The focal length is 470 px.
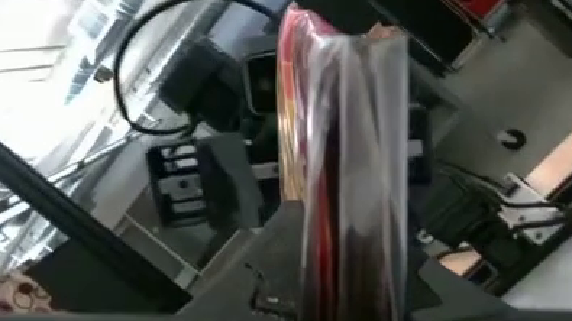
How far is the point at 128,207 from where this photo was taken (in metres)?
4.363

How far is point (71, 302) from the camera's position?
2704 mm

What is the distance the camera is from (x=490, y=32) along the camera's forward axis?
13.340 feet

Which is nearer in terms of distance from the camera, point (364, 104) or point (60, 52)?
point (364, 104)

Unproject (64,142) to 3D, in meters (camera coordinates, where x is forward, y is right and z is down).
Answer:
(4.126, -2.005, -0.164)

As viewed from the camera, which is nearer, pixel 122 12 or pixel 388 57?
pixel 388 57

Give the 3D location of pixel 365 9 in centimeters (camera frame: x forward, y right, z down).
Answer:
(414.4, 70.4, -135.1)

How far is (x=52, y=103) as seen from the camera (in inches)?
155.00

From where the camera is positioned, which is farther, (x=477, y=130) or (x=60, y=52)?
(x=60, y=52)

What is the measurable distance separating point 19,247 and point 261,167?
15.829 ft

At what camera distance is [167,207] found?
0.986 feet

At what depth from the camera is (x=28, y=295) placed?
2.494 meters

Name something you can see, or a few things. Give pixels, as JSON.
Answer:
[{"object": "bag", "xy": [339, 178]}]

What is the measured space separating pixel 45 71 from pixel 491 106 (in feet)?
11.686

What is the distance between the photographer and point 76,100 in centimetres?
421.1

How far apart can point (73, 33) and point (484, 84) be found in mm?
3364

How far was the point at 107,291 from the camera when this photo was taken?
2.962 metres

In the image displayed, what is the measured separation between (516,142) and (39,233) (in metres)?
4.147
